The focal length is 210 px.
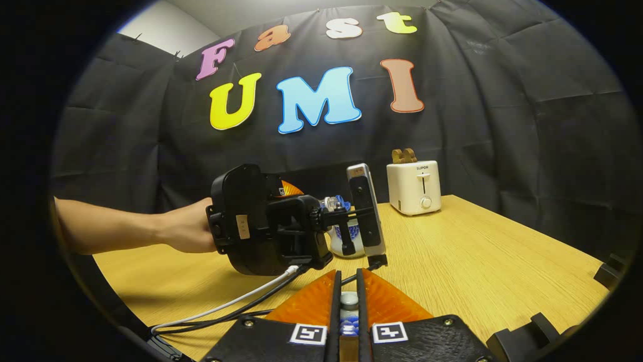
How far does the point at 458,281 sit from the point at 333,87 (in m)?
0.853

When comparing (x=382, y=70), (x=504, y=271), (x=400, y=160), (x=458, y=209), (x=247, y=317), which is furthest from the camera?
(x=382, y=70)

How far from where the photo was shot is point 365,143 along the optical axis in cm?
75.6

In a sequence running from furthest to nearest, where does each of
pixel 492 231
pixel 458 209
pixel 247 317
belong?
pixel 458 209 > pixel 492 231 > pixel 247 317

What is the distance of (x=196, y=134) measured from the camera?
86.5 centimetres

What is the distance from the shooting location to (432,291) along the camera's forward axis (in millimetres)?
180

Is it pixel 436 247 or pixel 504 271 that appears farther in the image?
pixel 436 247

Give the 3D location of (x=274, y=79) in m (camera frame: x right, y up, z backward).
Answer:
(-0.241, 0.548, -0.827)

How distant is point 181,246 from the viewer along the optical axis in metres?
0.183

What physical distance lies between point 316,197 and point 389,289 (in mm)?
710

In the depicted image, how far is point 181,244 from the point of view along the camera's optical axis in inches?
7.18

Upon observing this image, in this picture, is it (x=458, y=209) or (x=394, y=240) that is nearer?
(x=394, y=240)

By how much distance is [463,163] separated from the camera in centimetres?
66.3

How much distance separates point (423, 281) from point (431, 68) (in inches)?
37.98

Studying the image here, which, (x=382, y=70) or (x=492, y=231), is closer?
(x=492, y=231)

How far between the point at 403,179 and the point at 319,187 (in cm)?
37.3

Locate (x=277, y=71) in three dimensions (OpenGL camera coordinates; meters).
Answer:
(-0.233, 0.600, -0.827)

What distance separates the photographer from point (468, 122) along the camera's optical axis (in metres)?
0.626

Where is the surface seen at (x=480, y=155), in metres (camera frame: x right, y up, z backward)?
(0.618, 0.118, -0.599)

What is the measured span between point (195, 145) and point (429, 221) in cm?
105.9

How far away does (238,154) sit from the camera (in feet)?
2.784

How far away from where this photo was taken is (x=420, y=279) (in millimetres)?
212

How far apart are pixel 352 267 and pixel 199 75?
1.354 meters
